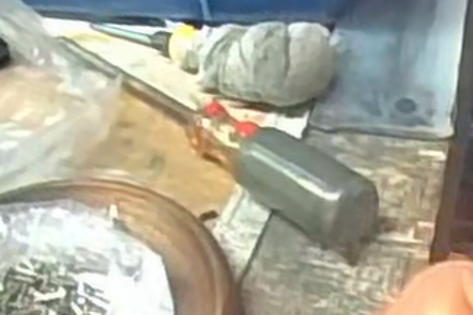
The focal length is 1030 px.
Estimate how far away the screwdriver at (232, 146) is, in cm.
37.7
